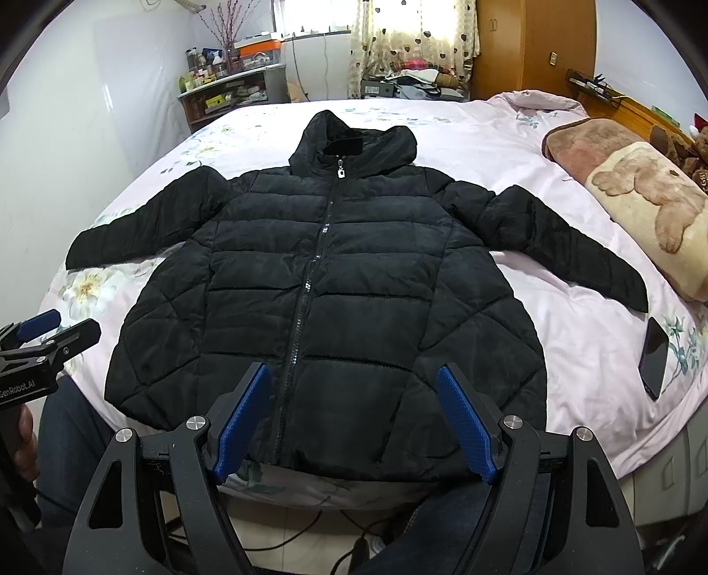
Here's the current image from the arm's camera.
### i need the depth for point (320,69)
1520 mm

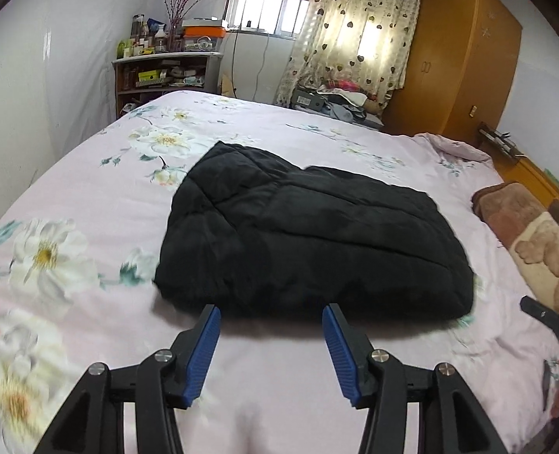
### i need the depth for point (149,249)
278 mm

